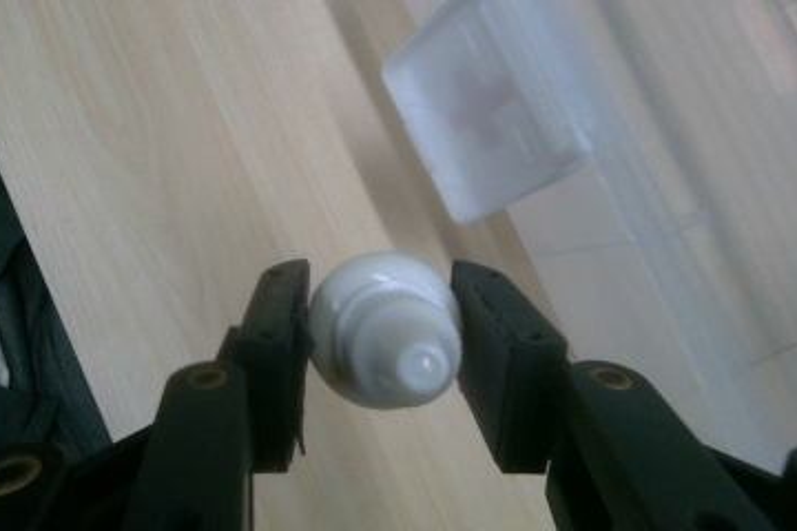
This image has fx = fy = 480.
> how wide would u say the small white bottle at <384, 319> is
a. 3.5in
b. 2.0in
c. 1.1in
c
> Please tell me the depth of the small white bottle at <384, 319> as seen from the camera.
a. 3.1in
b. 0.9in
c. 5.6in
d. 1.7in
a
